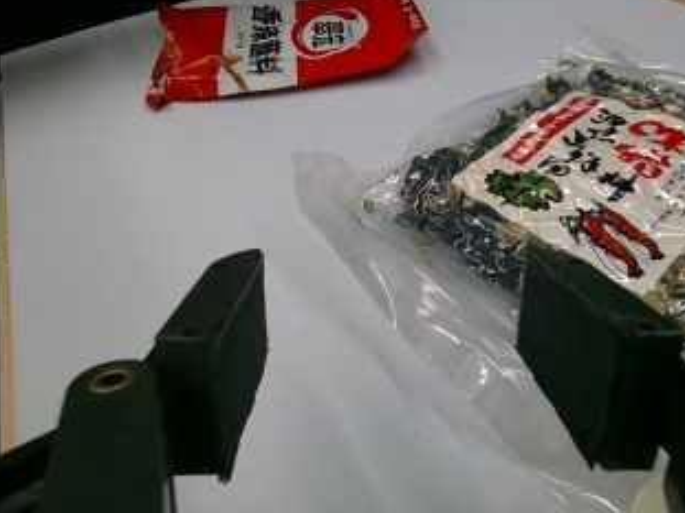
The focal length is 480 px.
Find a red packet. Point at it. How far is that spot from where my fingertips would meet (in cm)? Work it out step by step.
Where the fingertips would meet: pixel (389, 276), depth ≈ 11.2 cm
Red packet: pixel (249, 47), depth ≈ 38.3 cm
Forward = object depth - fingertip depth = 38.3 - 11.2 = 27.1 cm
Right of the fingertips ≈ -9.0 cm
Down from the fingertips ≈ -16.8 cm
Distance = sqrt(forward^2 + right^2 + down^2) = sqrt(27.1^2 + (-9.0)^2 + (-16.8)^2) = 33.1 cm
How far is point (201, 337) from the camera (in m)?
0.068
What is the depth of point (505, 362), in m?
0.190
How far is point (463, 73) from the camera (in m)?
0.338
